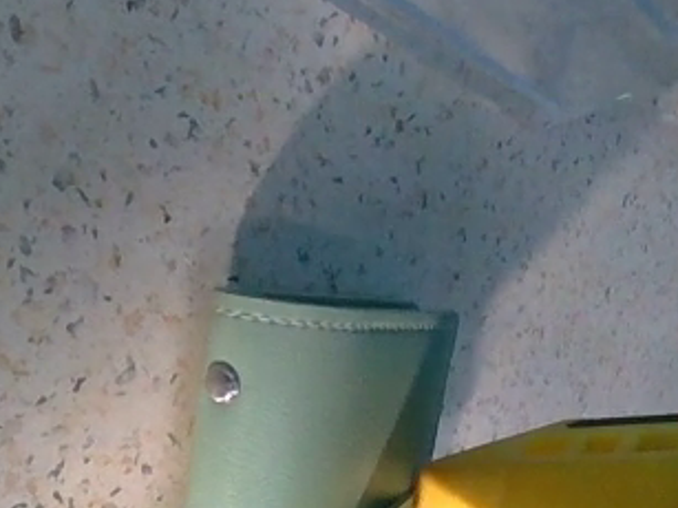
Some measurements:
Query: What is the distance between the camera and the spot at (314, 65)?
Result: About 17.2cm from the camera.
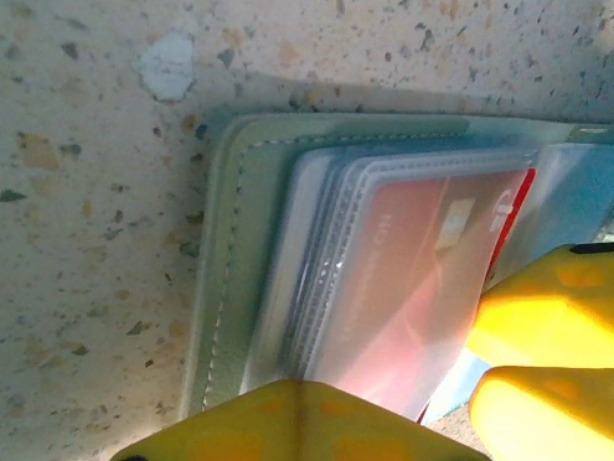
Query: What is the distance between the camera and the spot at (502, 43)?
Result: About 9.8cm from the camera.
